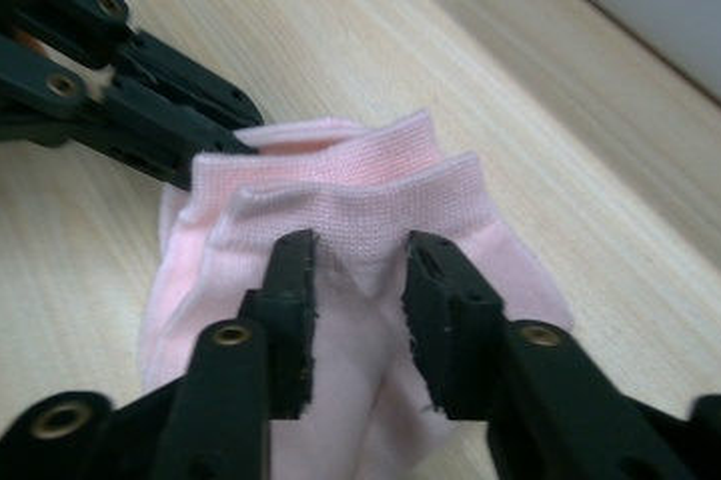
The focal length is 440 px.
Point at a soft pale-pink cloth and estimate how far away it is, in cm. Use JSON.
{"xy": [351, 183], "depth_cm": 9.9}
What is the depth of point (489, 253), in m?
0.101
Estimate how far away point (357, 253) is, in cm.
9.5
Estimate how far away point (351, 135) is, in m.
0.103
